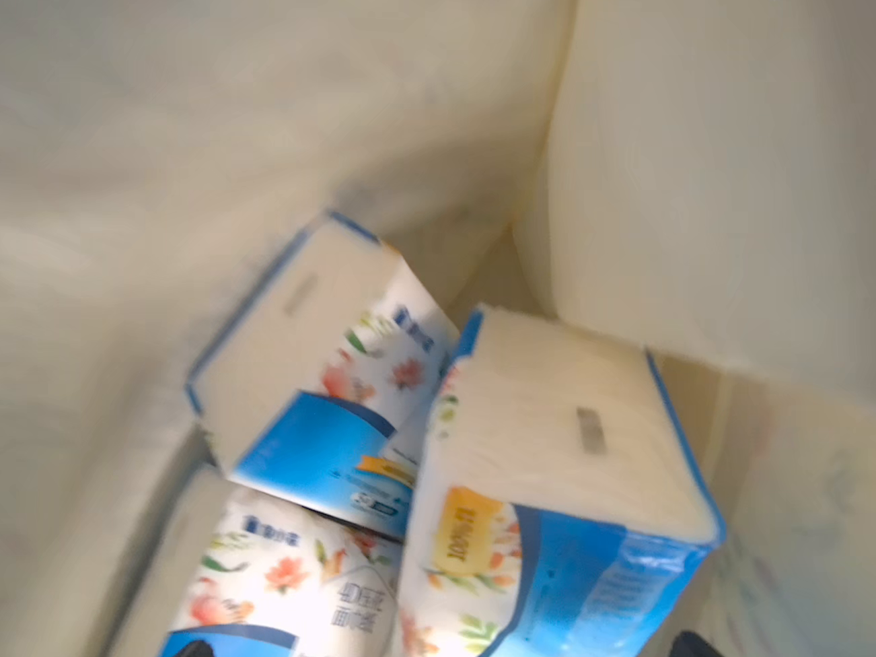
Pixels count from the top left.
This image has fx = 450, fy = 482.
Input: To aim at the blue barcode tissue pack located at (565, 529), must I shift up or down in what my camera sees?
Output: The gripper should go up.
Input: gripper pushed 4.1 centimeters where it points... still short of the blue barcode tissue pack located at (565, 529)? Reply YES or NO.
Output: NO
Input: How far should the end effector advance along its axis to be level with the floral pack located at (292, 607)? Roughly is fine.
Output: That'd be 5 centimeters.
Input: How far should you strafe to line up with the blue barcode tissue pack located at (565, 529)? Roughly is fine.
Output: That's 3 centimeters right.
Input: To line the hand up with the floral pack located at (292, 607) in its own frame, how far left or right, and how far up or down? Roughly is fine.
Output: Shift 5 centimeters left and 6 centimeters down.
